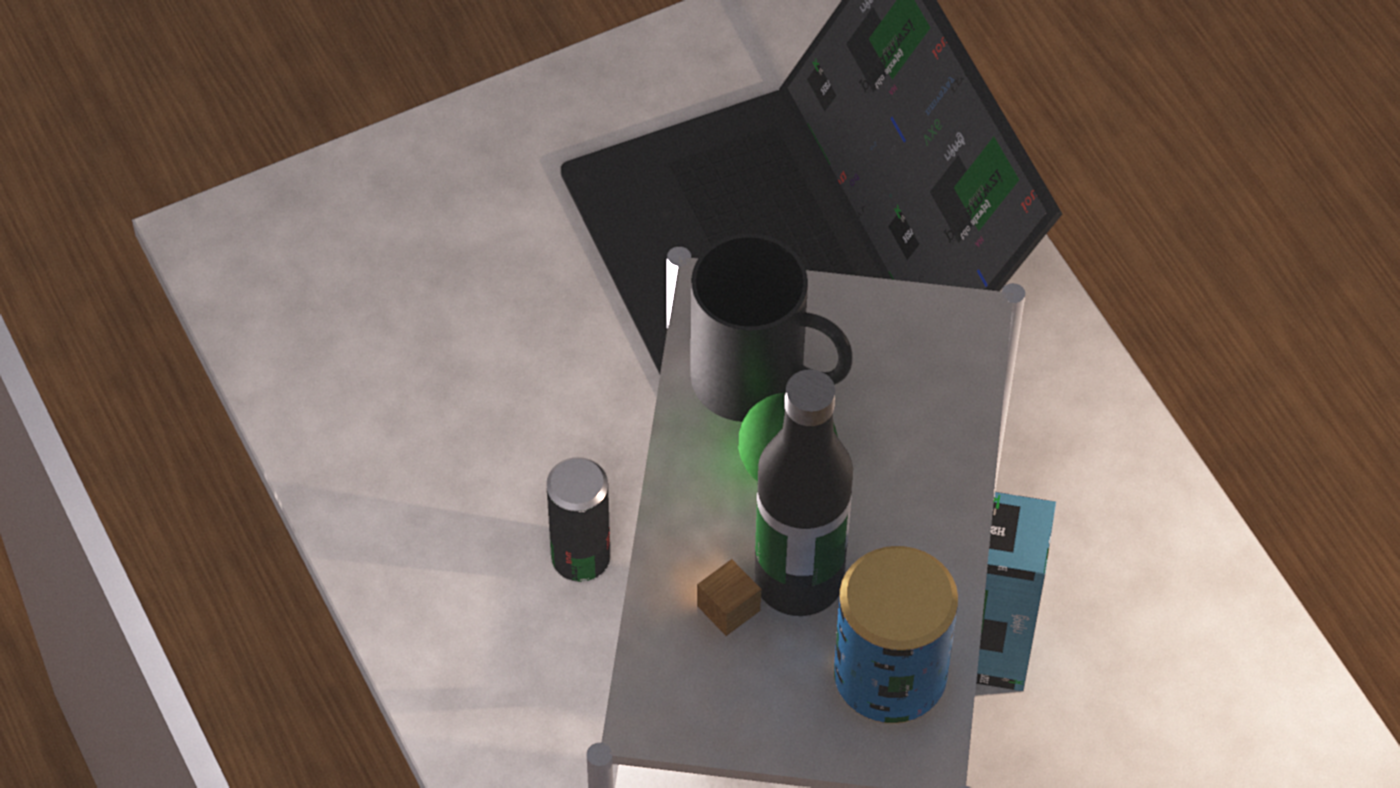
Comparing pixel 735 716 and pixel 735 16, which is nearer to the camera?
pixel 735 716

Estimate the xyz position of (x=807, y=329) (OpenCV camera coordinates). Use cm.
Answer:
(7.5, -4.5, 236.4)

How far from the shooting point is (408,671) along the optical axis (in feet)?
9.72

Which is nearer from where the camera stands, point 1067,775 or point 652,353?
point 1067,775

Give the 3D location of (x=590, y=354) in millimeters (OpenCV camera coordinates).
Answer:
(-101, -37, 3141)

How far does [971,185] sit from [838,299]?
72.4 cm

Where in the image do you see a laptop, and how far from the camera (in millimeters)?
(829, 170), 3235 millimeters

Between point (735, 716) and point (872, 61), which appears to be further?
point (872, 61)

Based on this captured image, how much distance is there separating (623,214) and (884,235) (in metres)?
0.25

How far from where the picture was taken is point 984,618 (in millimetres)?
2860

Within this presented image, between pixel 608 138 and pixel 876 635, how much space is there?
1.25m

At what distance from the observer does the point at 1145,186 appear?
4.25 meters

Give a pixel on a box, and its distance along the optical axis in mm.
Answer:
(1013, 587), 2808 mm

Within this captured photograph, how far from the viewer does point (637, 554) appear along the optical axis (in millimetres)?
2267

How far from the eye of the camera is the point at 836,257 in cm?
318.5

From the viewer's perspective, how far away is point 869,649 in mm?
2121

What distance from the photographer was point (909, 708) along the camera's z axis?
2.18 metres

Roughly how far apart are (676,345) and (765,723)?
0.30 m

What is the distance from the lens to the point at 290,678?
12.707 feet
